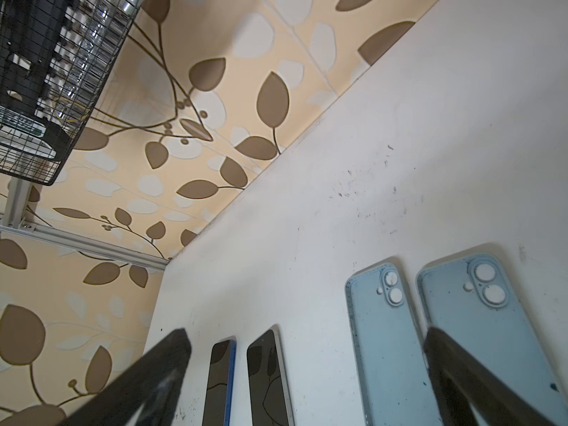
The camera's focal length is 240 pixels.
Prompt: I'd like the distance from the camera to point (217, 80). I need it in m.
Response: 0.488 meters or so.

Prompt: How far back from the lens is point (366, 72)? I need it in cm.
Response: Approximately 43.5 centimeters.

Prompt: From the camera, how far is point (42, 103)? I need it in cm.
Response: Looks like 34.9 centimeters.

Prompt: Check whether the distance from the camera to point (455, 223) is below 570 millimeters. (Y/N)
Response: Y

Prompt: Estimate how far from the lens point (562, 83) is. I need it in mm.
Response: 199 millimeters, roughly.

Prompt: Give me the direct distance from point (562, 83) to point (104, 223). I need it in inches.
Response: About 39.8 inches apart.

